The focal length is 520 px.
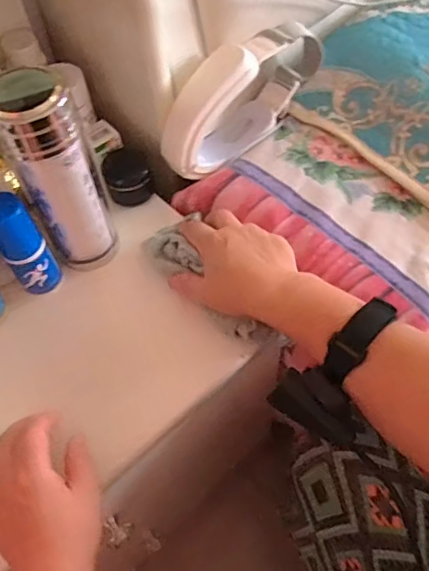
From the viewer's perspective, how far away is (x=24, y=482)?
1.143 feet

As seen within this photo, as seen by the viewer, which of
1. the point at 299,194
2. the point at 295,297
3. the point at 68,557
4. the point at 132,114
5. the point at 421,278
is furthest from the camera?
the point at 132,114

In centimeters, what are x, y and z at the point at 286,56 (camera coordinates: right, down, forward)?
(8.1, -25.7, 59.2)

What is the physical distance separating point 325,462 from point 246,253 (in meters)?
0.202

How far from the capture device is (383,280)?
459mm

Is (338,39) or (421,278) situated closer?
(421,278)

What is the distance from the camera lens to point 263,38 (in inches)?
20.79

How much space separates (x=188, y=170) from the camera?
53.2cm

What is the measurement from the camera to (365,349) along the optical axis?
36.8 cm

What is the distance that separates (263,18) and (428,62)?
0.182 meters

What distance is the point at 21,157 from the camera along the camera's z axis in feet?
1.301

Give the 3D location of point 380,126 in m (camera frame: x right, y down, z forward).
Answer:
(0.175, -0.168, 0.550)

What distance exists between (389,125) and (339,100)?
0.065m

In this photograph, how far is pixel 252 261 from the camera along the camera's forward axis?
42.9 centimetres

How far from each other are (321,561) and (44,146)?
0.435m

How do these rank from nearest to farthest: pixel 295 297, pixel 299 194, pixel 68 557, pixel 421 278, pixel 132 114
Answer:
pixel 68 557 < pixel 295 297 < pixel 421 278 < pixel 299 194 < pixel 132 114

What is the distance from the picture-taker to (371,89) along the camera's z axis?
56.4 centimetres

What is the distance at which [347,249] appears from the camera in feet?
1.566

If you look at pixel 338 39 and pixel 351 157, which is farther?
pixel 338 39

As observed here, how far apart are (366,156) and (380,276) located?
0.147 meters

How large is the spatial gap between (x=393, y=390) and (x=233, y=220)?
0.208 meters

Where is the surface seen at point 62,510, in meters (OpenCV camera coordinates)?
(-0.102, 0.151, 0.345)

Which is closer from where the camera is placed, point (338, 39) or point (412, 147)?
point (412, 147)
